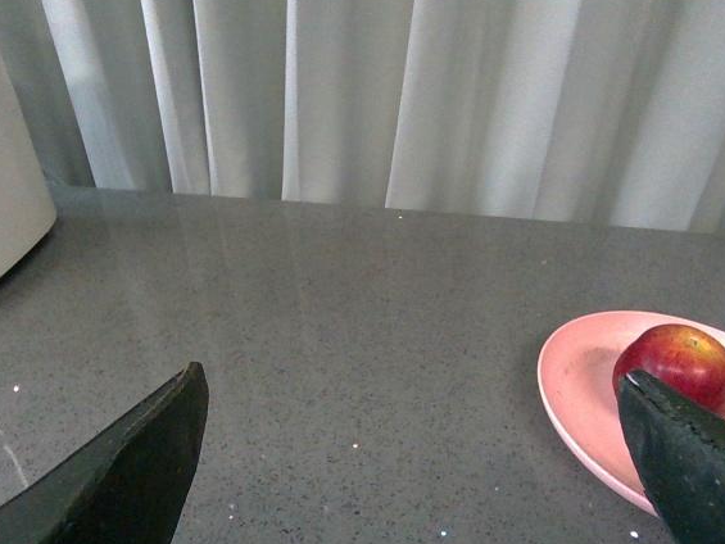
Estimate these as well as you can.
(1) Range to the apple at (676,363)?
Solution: 14.4 in
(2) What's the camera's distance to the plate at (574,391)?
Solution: 16.8 in
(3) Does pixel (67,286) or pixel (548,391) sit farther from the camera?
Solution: pixel (67,286)
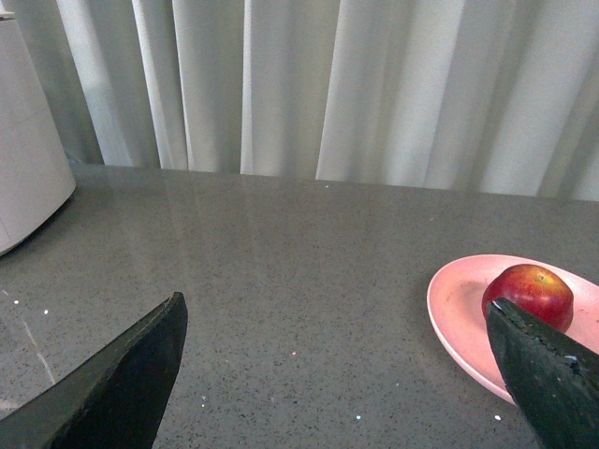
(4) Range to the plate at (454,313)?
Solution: 16.8 in
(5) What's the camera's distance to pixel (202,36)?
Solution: 24.4 in
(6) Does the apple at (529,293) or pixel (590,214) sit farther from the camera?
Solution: pixel (590,214)
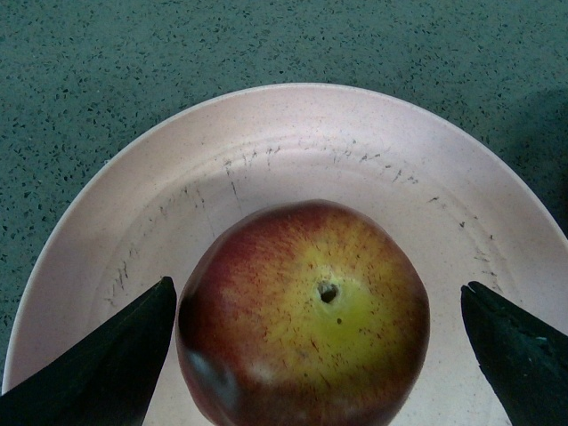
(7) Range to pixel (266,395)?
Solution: 3.1 in
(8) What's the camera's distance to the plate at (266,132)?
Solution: 6.8 in
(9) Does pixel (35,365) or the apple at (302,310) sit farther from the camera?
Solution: pixel (35,365)
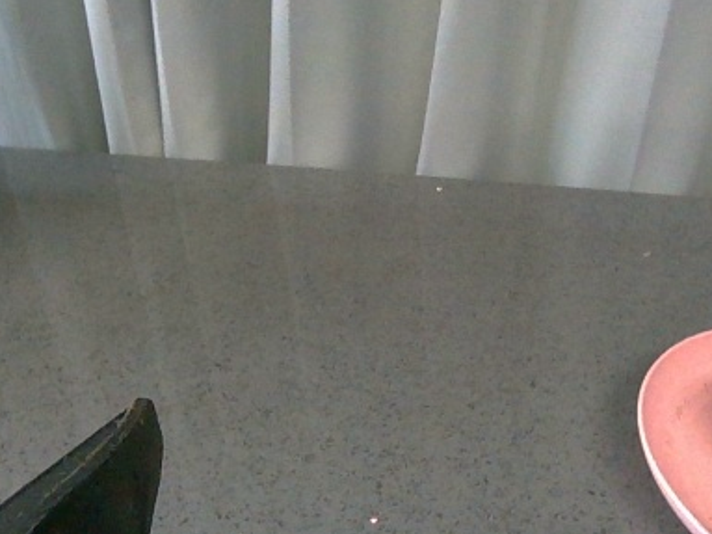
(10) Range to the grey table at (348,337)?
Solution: 20.4 in
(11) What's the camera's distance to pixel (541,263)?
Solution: 23.6 in
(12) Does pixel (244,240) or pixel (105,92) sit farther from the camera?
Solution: pixel (105,92)
